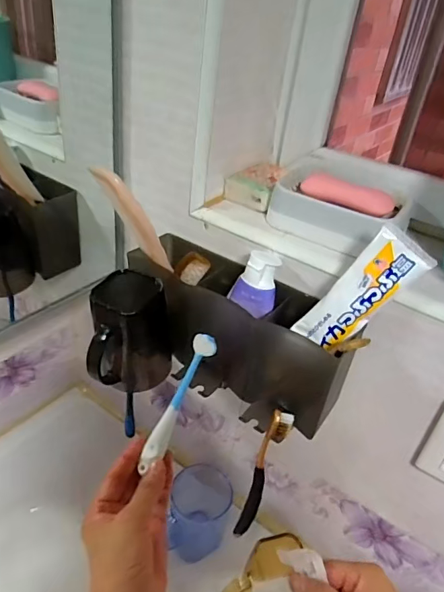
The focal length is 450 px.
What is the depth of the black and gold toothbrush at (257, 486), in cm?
41.9
